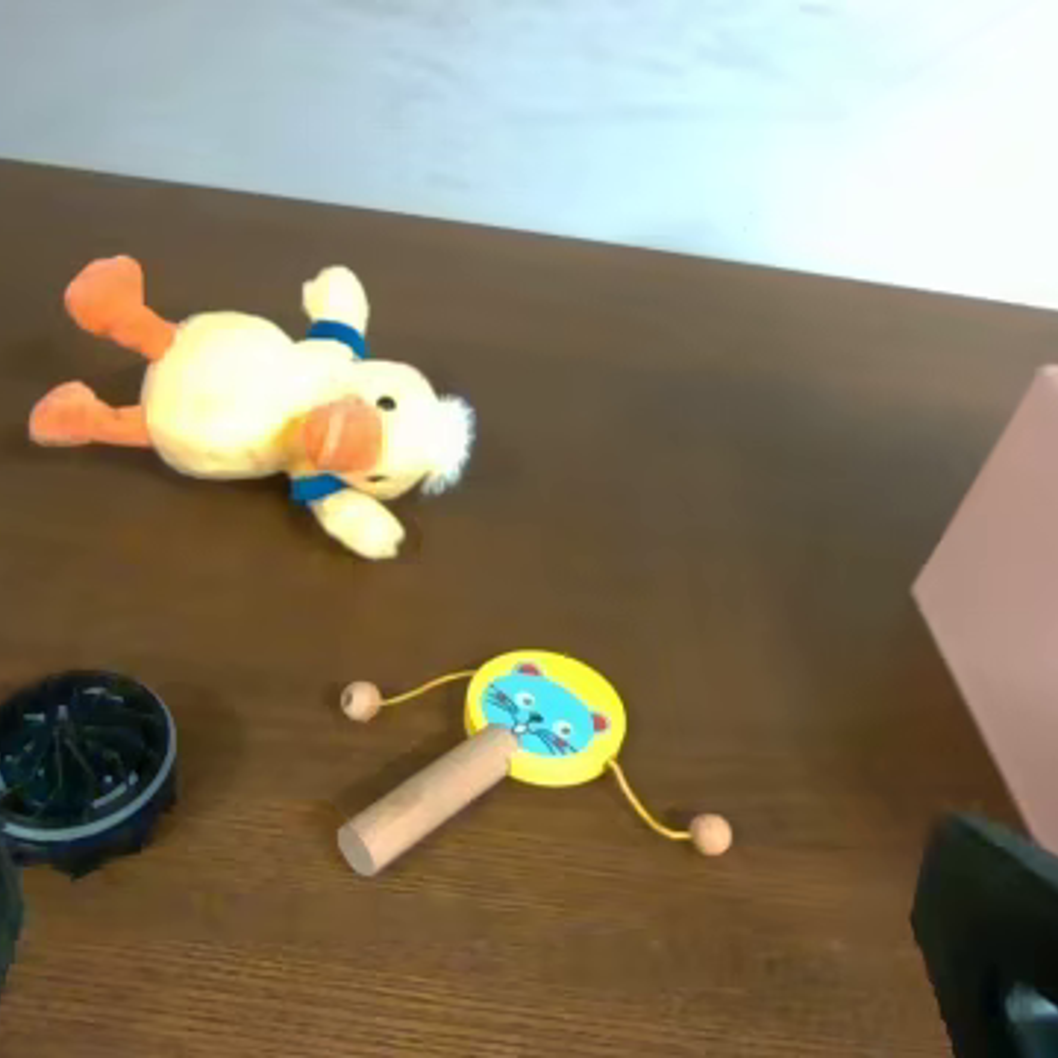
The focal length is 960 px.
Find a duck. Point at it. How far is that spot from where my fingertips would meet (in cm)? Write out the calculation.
Where the fingertips would meet: pixel (463, 868), depth ≈ 9.5 cm
Duck: pixel (265, 407), depth ≈ 33.7 cm
Ahead = object depth - fingertip depth = 33.7 - 9.5 = 24.2 cm
Right of the fingertips ≈ -7.2 cm
Down from the fingertips ≈ -7.7 cm
Total distance = √(ahead² + right² + down²) = √(24.2² + (-7.2)² + (-7.7)²) = 26.4 cm
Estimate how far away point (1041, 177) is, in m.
0.558
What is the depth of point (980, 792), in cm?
29.9
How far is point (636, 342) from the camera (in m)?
0.502
